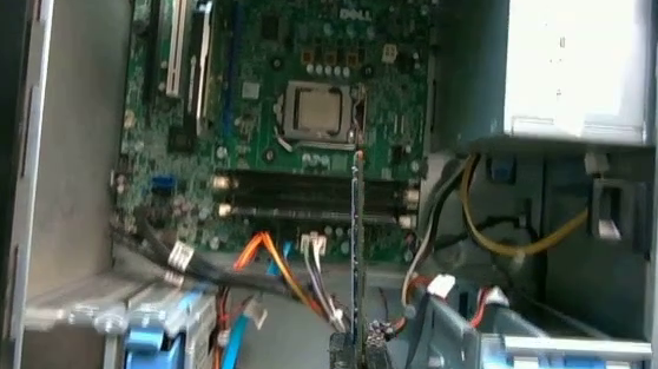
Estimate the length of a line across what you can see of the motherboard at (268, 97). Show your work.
Real size ≈ 24.4 cm
Edge pixels: (128, 81), (426, 115)
Apparent size = √((426 − 128)² + (115 − 81)²) = 300 px
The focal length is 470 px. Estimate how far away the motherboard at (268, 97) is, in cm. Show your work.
Depth = focal length × real size ÷ apparent size = 470 × 24.4 ÷ 300 = 38.2 cm
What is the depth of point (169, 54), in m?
0.37
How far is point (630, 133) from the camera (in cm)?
24.7
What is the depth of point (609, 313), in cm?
29.4
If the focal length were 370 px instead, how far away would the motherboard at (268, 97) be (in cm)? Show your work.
Depth = focal length × real size ÷ apparent size = 370 × 24.4 ÷ 300 = 30.1 cm
